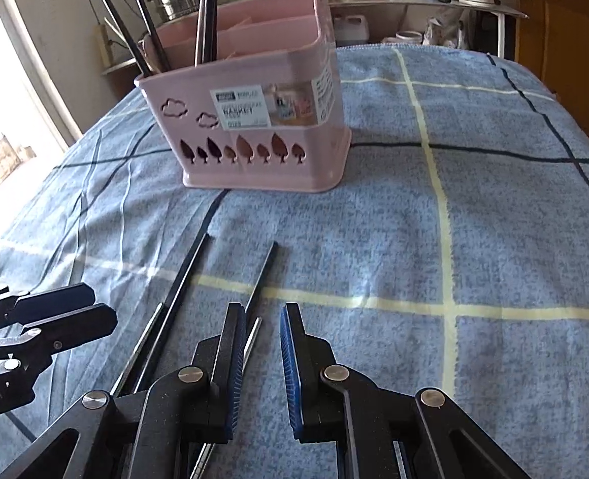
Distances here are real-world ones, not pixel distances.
A straight line from point (x=362, y=159) to point (x=12, y=196) would be three hundred thirty-nine centimetres long.
The segment joining point (x=154, y=262) and point (x=327, y=257) has a length of twelve centimetres.
The estimated depth of point (x=362, y=159) from the camera is twenty-five centimetres.
The distance from the camera to point (x=154, y=262) comes out to twenty-one centimetres.
The photo places point (x=178, y=394) at a depth of seven centimetres.
The distance between the lens and point (x=139, y=340) is seventeen centimetres.
Point (x=232, y=394) has a depth from the camera of seven centimetres.
